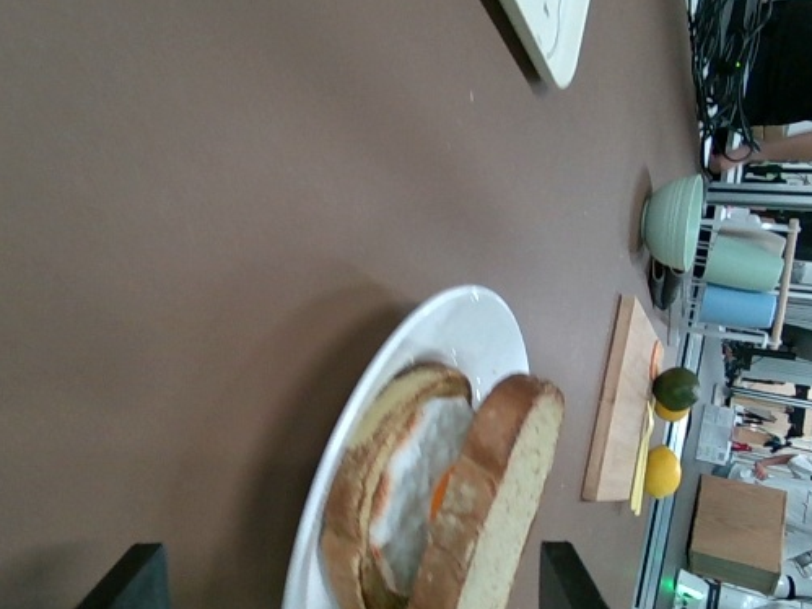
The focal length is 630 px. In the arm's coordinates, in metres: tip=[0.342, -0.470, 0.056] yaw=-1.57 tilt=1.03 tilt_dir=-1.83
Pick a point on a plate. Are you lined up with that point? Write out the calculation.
Plate: pixel (474, 332)
Spot straight below the gripper: (186, 485)
Gap right in the image ≈ 0.162 m
Gap up in the image ≈ 0.005 m
Image right, in the arm's axes = (cos(yaw), sin(yaw)) = (cos(-1.57), sin(-1.57)) = (0.001, -1.000)
Image up, in the arm's axes = (-sin(yaw), cos(yaw)) = (1.000, 0.001)
Move = gap right * image right + gap up * image up = 0.162 * (0.001, -1.000) + 0.005 * (1.000, 0.001) = (0.005, -0.162) m
New position = tip + move = (0.342, -0.470) + (0.005, -0.162) = (0.347, -0.632) m
Length of the move = sqrt(0.005^2 + (-0.162)^2) = 0.162 m
Lined up (within 0.02 m)? 0.162 >= 0.02, so no
